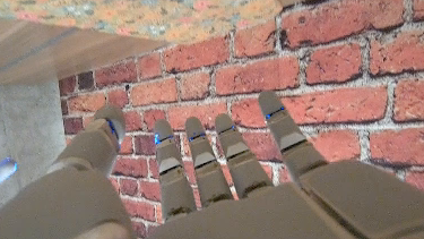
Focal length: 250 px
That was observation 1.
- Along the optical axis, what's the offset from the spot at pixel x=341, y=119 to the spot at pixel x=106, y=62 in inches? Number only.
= 9.0
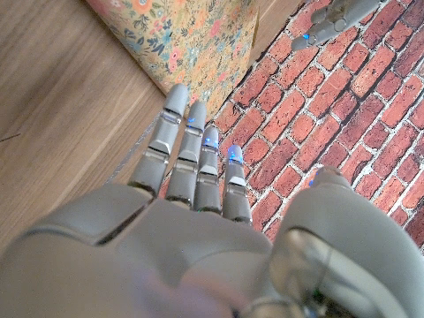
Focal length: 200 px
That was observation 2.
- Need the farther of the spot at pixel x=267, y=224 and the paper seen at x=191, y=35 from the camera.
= spot at pixel x=267, y=224
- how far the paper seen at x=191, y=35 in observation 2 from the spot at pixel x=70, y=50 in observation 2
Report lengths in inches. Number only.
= 5.1
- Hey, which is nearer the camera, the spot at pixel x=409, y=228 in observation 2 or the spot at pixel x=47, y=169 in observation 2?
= spot at pixel x=47, y=169 in observation 2
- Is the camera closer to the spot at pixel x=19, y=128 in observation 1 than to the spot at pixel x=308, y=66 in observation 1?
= no
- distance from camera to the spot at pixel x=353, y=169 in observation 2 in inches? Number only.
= 23.1
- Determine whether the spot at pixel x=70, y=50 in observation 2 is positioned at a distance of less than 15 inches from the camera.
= yes
